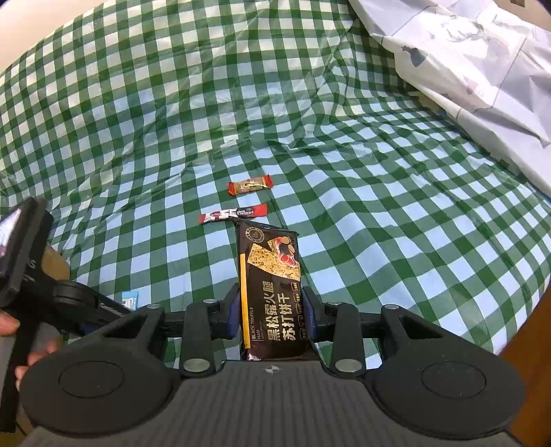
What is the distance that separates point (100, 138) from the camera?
0.473 meters

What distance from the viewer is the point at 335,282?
0.283 meters

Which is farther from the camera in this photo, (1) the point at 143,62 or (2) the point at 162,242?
(1) the point at 143,62

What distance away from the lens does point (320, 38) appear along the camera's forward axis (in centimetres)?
51.4

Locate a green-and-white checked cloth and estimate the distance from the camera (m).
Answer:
[379,193], 0.376 m

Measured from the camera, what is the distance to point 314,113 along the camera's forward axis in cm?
50.3

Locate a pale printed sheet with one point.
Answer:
[475, 65]

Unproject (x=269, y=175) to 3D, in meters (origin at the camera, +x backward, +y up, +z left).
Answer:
(-0.422, 0.091, 0.006)

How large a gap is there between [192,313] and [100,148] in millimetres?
588

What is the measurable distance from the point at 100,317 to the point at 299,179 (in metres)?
0.344

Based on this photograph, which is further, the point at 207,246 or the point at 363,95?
the point at 363,95

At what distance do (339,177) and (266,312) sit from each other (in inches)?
12.99

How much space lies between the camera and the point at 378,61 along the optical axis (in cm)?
57.8

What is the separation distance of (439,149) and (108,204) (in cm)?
69.4

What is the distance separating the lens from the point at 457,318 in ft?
0.728

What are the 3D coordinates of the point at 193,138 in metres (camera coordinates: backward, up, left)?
(-0.530, 0.206, 0.177)

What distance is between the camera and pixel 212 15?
42.5 centimetres

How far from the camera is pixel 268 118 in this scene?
547 mm

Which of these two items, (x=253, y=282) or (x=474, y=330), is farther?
(x=474, y=330)
